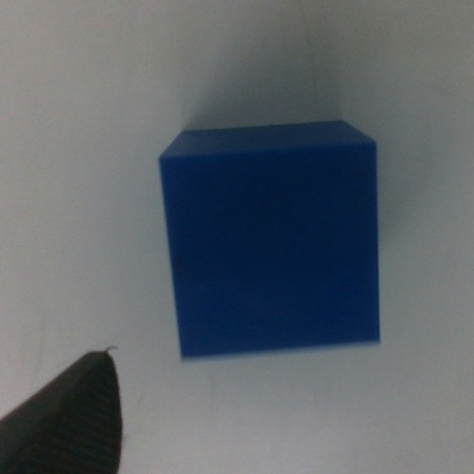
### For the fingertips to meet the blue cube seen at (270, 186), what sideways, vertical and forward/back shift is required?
0.7 cm left / 3.3 cm up / 2.6 cm forward

